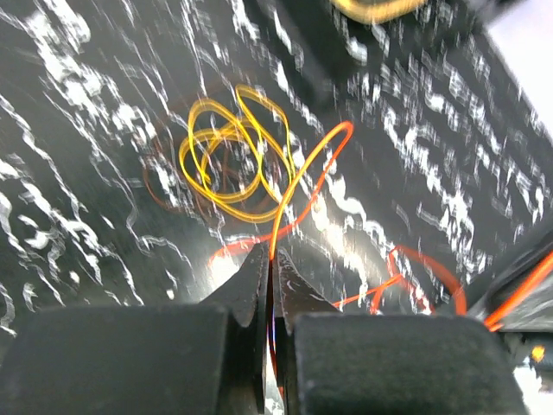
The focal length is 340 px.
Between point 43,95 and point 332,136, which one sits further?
point 332,136

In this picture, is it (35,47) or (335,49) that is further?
(335,49)

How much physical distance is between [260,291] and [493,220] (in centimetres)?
50.4

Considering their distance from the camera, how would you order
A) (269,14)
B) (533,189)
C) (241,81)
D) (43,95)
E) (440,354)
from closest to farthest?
(440,354) < (43,95) < (241,81) < (269,14) < (533,189)

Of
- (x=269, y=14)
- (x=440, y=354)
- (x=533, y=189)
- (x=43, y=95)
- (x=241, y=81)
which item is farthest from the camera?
(x=533, y=189)

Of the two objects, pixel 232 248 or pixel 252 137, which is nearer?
pixel 232 248

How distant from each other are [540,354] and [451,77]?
1.371 feet

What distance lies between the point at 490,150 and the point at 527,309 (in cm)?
47.1

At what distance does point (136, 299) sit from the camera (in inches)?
13.05

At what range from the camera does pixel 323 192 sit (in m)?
0.412

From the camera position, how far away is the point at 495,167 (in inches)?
19.84

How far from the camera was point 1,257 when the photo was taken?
12.02 inches

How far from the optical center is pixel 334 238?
405 millimetres

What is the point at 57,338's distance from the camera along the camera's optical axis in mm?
33

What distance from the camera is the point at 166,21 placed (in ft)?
1.285

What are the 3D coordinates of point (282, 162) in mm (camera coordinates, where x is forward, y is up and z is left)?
(403, 57, -6)

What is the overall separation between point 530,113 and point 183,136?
553 millimetres

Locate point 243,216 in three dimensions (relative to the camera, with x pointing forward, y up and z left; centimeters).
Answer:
(37.7, -0.7, 3.9)

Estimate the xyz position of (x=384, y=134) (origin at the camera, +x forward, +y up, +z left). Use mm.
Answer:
(454, 103, -145)

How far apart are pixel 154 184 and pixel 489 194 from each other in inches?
18.21

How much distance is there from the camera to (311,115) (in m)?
0.426

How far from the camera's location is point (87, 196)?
335 mm

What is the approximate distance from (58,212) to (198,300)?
162mm
